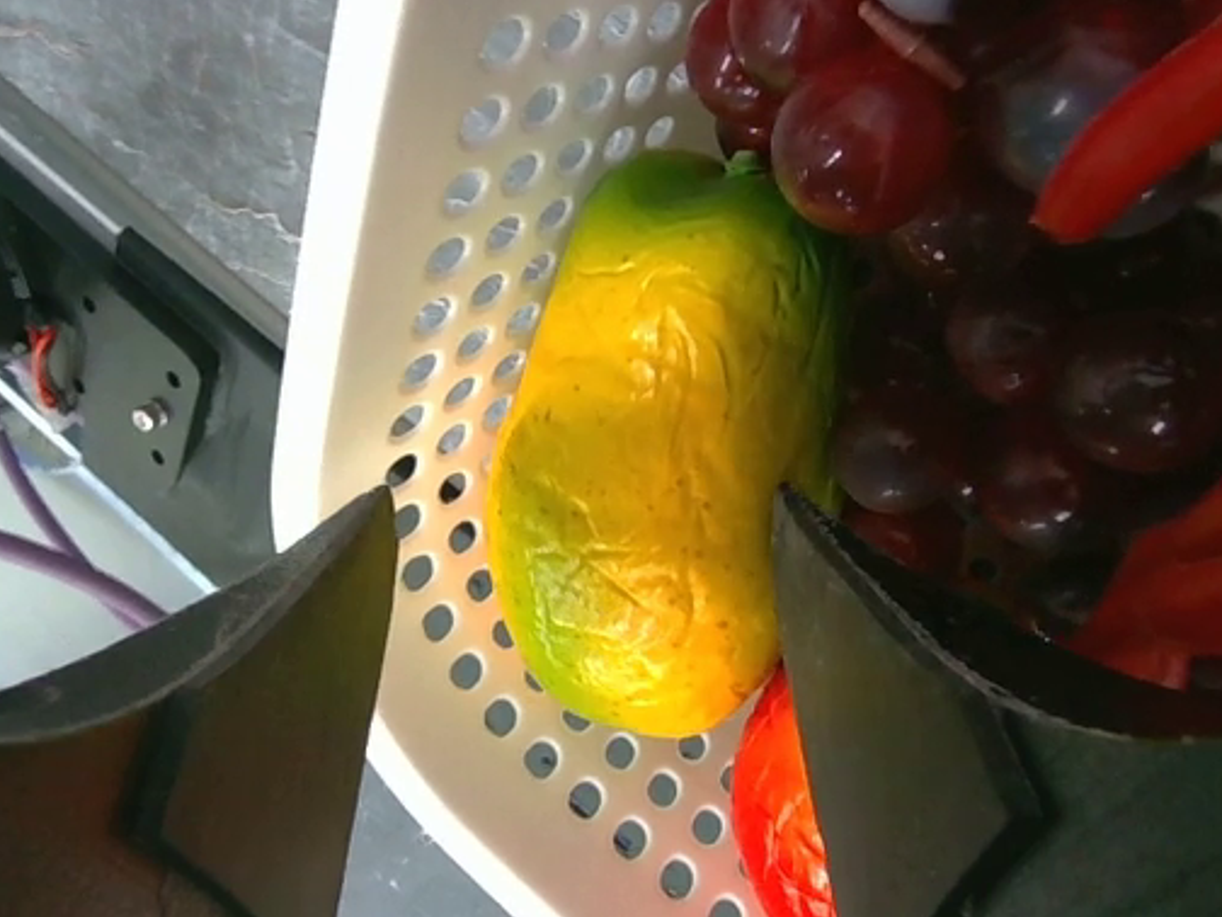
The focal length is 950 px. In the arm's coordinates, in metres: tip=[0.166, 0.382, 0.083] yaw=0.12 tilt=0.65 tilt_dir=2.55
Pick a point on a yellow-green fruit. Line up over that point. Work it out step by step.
Yellow-green fruit: at (660, 437)
Going straight down, the gripper lands at: (589, 505)
Error right in the image ≈ 0.010 m
Error up in the image ≈ 0.013 m
Image right, in the arm's axes = (cos(yaw), sin(yaw)) = (cos(0.12), sin(0.12)) = (0.993, 0.120)
Image up, in the arm's axes = (-sin(yaw), cos(yaw)) = (-0.120, 0.993)
Move = error right · image right + error up · image up = 0.010 · (0.993, 0.120) + 0.013 · (-0.120, 0.993) = (0.008, 0.014) m
Goal = tip + move = (0.166, 0.382) + (0.008, 0.014) = (0.174, 0.396) m
Distance to move = √(0.008² + 0.014²) = 0.016 m
Lined up to begin with (within 0.02 m)? 0.016 < 0.02, so yes
